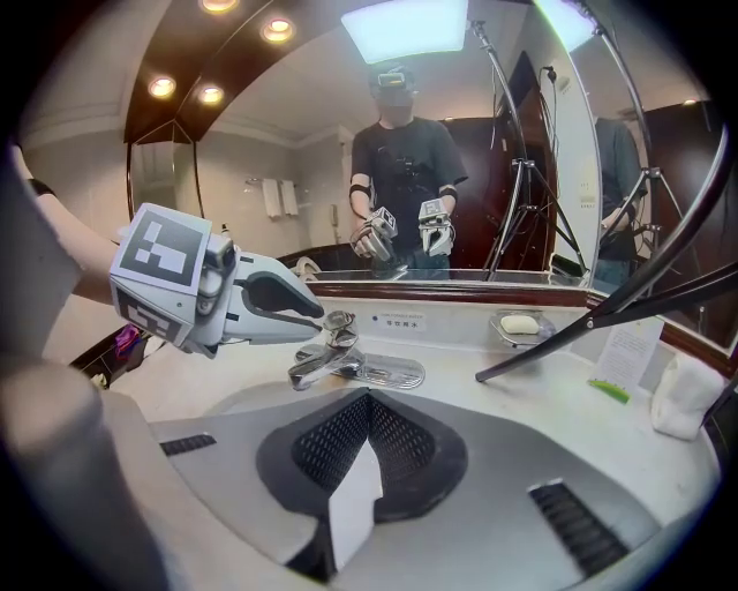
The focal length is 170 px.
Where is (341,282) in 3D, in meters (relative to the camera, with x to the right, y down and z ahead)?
(-0.061, -0.033, 0.370)

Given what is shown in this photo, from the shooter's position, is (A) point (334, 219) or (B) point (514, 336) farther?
(A) point (334, 219)

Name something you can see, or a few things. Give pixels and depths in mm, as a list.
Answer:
- faucet [336,360]: 237 mm

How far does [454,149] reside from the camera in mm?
628

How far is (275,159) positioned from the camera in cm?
138.8

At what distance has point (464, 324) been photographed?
0.985 feet

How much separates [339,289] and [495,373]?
1.041 ft

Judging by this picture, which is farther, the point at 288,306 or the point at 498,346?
the point at 498,346

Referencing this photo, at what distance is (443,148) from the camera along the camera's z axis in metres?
0.617

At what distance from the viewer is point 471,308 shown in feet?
0.928

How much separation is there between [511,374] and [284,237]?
1.959 m

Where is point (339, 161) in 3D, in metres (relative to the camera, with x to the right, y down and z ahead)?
(-0.329, -1.461, 1.575)

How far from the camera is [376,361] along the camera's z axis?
12.45 inches

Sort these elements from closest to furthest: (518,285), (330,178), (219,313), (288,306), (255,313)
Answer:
(219,313), (255,313), (288,306), (518,285), (330,178)

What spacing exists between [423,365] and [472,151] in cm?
150.8

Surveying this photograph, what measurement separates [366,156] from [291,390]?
986mm

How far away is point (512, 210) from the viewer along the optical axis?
351 mm

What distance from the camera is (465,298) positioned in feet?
0.918
